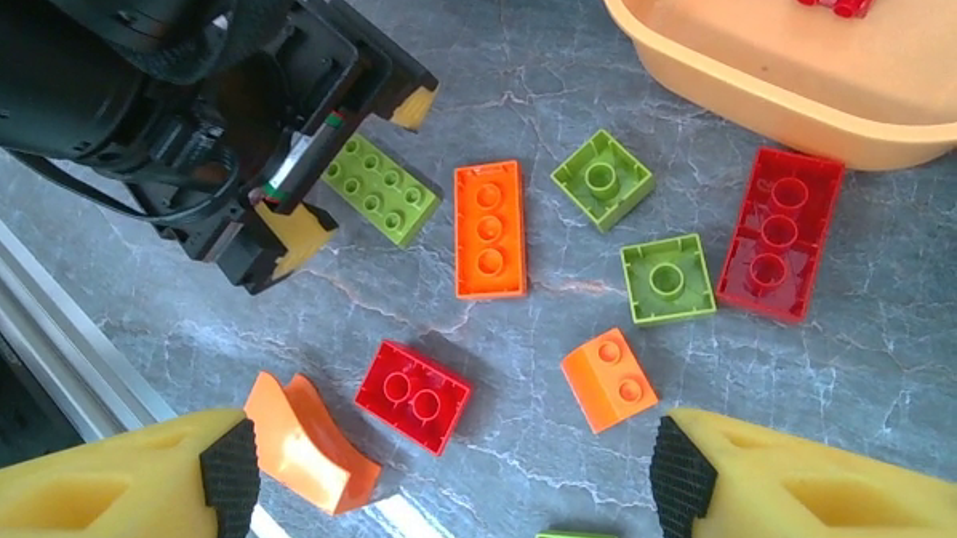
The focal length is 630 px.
If you nudge a selection box from the red two-stud brick at column 410, row 391 to the small orange brick at column 607, row 378 on this image using arrow keys, do you press left or right?
A: left B: right
Answer:
B: right
To push the small orange brick at column 607, row 378 closer to the red two-stud brick at column 410, row 391, which way in the camera image should the gripper shove it, left or right?
A: right B: left
Answer:
B: left
Treating the image as a 2D array with row 0 at the bottom, is the green brick at column 602, row 178 in a higher-numbered row than the small orange brick at column 607, row 378?
A: no B: yes
Answer:
B: yes
